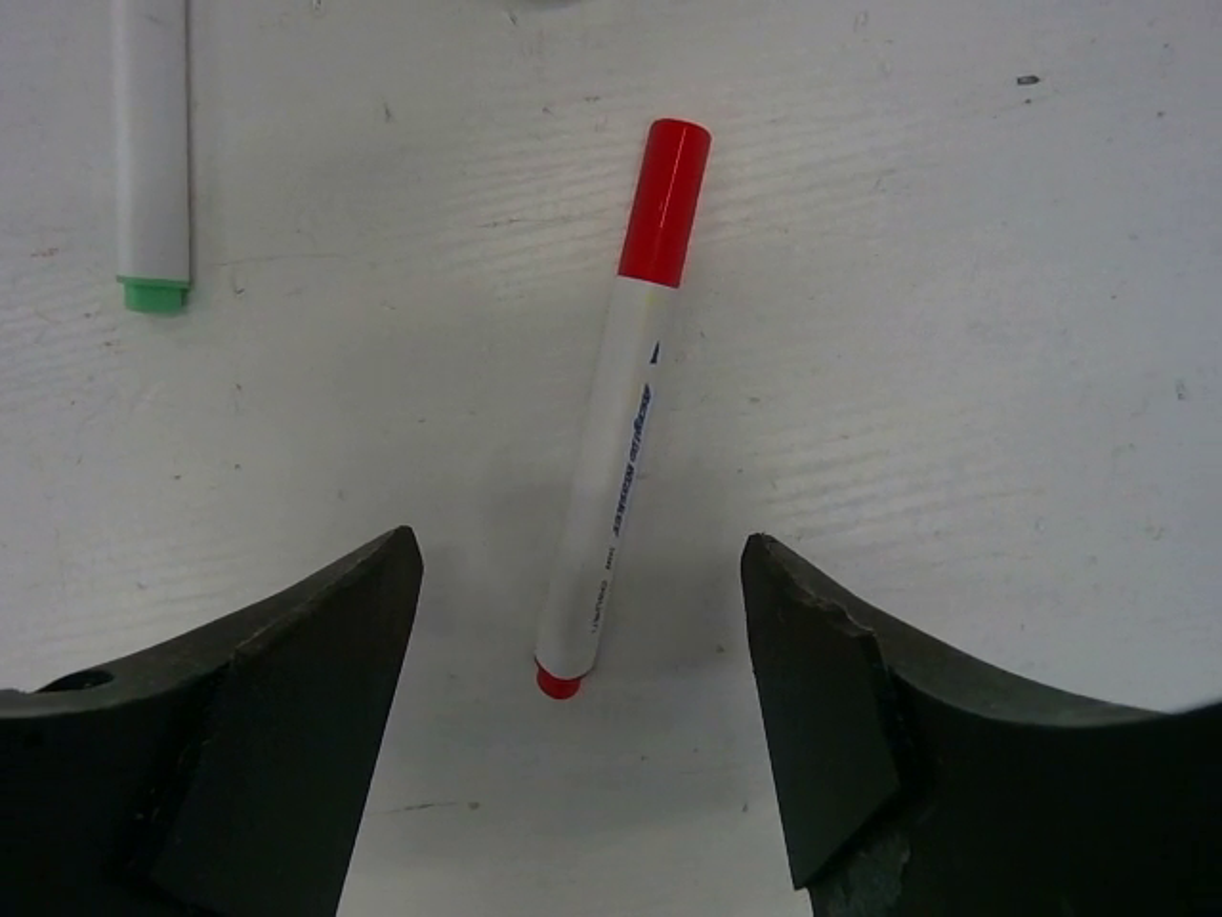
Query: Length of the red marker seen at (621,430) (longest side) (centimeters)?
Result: 12.3 centimeters
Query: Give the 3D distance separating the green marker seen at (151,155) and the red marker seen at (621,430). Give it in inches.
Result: 4.3 inches
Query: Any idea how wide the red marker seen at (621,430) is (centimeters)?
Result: 1.3 centimeters
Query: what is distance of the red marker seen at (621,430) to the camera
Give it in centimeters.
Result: 15.8 centimeters
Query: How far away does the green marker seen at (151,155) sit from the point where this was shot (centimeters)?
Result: 14.8 centimeters
